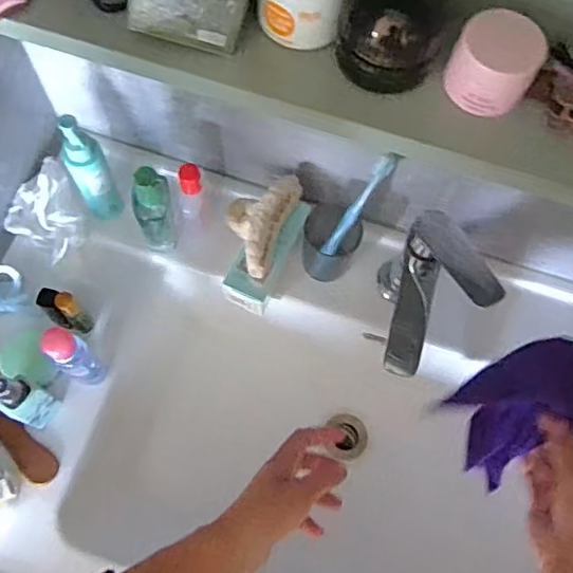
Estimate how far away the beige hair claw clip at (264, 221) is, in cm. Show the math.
Edge pixels: (294, 174), (248, 274)
Actual span ≈ 12.0 cm
Apparent span = √((294 - 248)² + (274 - 174)²) = 110 px
Focal length ≈ 600 px
Depth = focal length × actual span / apparent span = 600 × 12.0 / 110 = 65.5 cm
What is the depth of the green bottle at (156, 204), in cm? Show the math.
Edge pixels: (145, 166), (160, 251)
Actual span ≈ 9.1 cm
Apparent span = √((160 - 145)² + (251 - 166)²) = 86 px
Depth = focal length × actual span / apparent span = 600 × 9.1 / 86 = 63.5 cm
